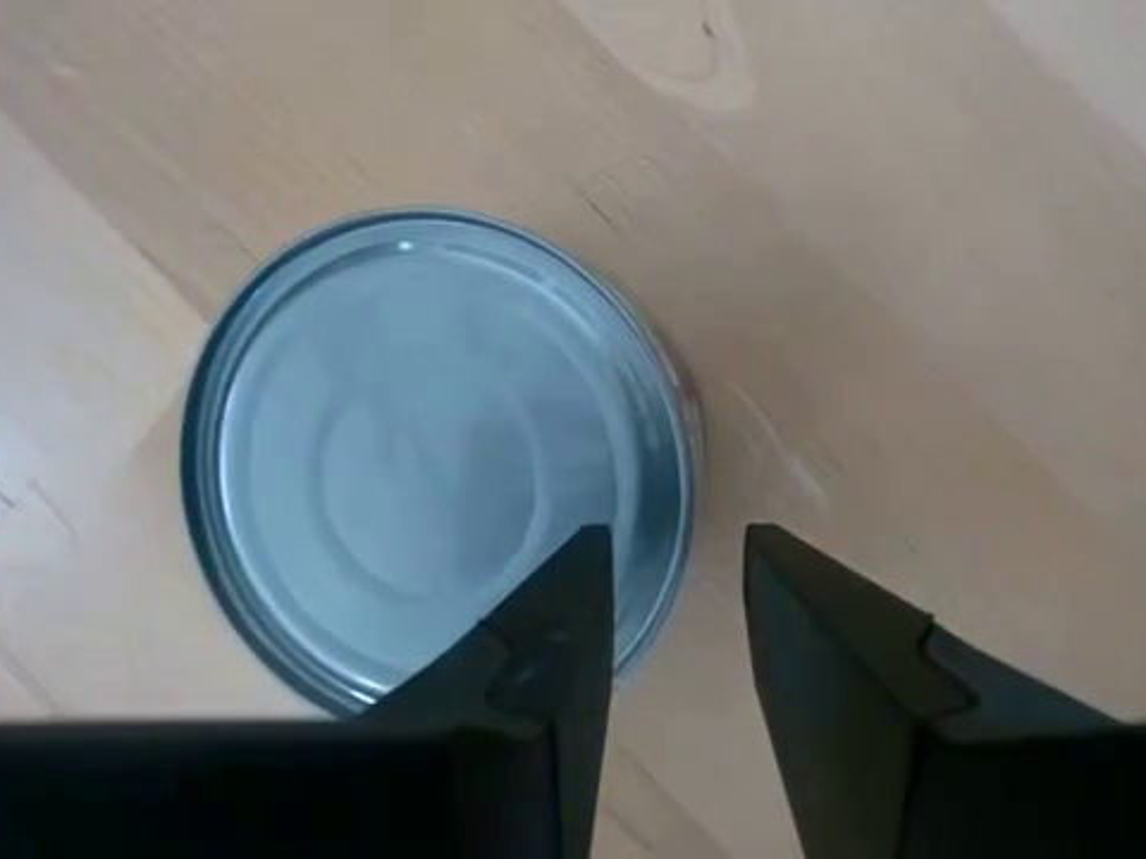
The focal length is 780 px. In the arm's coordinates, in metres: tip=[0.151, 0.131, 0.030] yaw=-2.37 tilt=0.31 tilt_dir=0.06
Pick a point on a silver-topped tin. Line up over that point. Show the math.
Silver-topped tin: pixel (435, 454)
Going straight down, the gripper lands at: (720, 485)
Error right in the image ≈ -0.047 m
Error up in the image ≈ 0.009 m
Image right, in the arm's axes = (cos(yaw), sin(yaw)) = (cos(-2.37), sin(-2.37)) = (-0.717, -0.697)
Image up, in the arm's axes = (-sin(yaw), cos(yaw)) = (0.697, -0.717)
Move = error right · image right + error up · image up = -0.047 · (-0.717, -0.697) + 0.009 · (0.697, -0.717) = (0.040, 0.026) m
Target = tip + move = (0.151, 0.131) + (0.040, 0.026) = (0.191, 0.157) m
Length of the move = √(0.040² + 0.026²) = 0.048 m
Lined up before the move (within 0.02 m)? 0.048 ≥ 0.02, so no
